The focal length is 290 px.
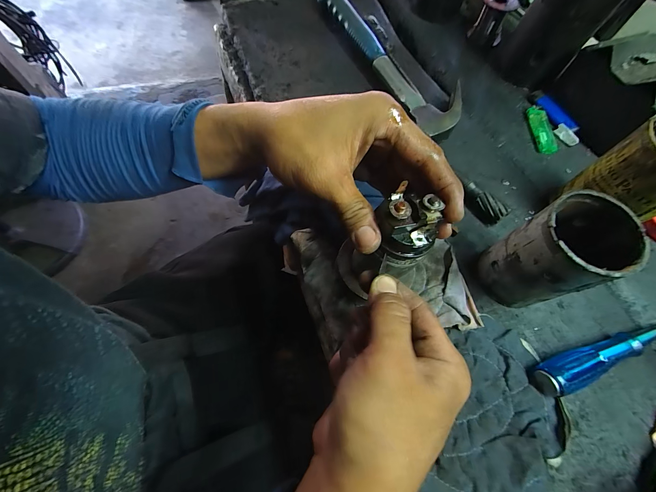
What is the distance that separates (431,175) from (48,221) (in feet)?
4.903

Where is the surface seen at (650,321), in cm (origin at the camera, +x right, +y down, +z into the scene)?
(32.4, 7.6, 29.0)

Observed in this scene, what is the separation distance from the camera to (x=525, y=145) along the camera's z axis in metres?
0.385

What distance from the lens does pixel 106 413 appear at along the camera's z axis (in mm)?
268

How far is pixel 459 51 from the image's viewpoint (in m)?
0.473

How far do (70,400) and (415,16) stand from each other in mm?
695

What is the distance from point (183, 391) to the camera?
389 mm

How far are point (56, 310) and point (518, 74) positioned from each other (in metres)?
0.620

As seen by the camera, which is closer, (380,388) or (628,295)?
(380,388)

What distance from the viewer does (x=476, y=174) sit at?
14.13 inches

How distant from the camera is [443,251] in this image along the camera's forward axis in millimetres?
306

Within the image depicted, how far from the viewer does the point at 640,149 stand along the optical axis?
0.247 metres

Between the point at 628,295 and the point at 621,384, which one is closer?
the point at 621,384

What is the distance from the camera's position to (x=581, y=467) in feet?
0.756

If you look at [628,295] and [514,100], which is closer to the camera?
[628,295]

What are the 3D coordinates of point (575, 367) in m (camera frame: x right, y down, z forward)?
(0.207, 0.102, 0.243)

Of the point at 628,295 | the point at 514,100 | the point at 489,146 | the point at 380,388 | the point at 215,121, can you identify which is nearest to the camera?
the point at 380,388

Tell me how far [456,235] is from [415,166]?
0.158m

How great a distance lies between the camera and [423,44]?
472mm

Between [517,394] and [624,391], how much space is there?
109mm

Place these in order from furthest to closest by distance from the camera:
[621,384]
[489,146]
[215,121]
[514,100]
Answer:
[514,100], [489,146], [621,384], [215,121]

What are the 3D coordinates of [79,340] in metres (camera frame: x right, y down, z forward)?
(-0.214, 0.082, 0.250)

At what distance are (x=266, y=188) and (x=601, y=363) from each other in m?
0.353
